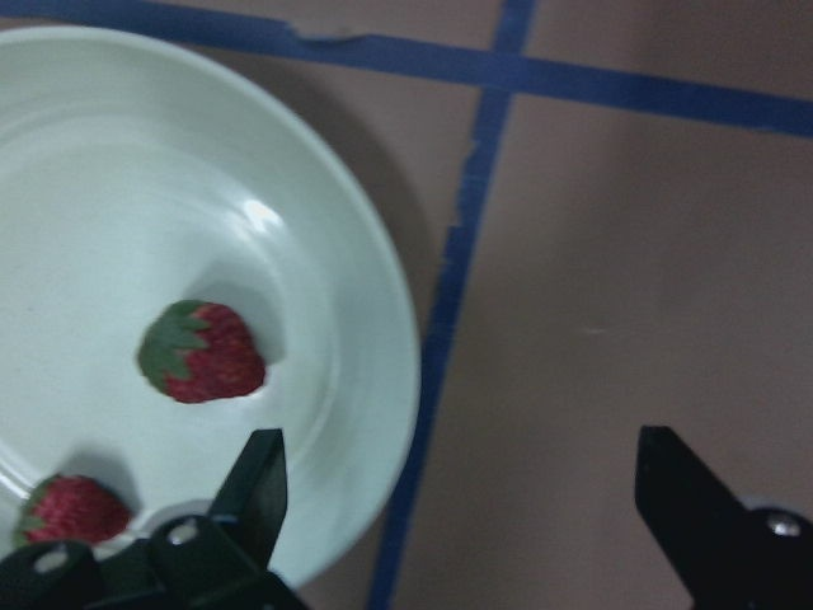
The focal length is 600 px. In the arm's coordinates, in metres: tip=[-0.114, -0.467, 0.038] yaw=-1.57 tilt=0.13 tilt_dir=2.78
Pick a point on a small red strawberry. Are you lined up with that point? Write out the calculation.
Small red strawberry: at (198, 356)
Where the gripper would land: (459, 372)
Offset right in the picture: about -0.081 m
Offset up in the picture: about 0.014 m
Picture right, in the arm's axes = (cos(yaw), sin(yaw)) = (cos(-1.57), sin(-1.57)) = (0.001, -1.000)
Picture up, in the arm's axes = (-sin(yaw), cos(yaw)) = (1.000, 0.001)
Move = offset right * picture right + offset up * picture up = -0.081 * (0.001, -1.000) + 0.014 * (1.000, 0.001) = (0.014, 0.081) m
Target = tip + move = (-0.114, -0.467) + (0.014, 0.081) = (-0.100, -0.386) m
Distance to move = sqrt(0.014^2 + 0.081^2) = 0.082 m
Lined up (within 0.02 m)? 0.082 >= 0.02, so no
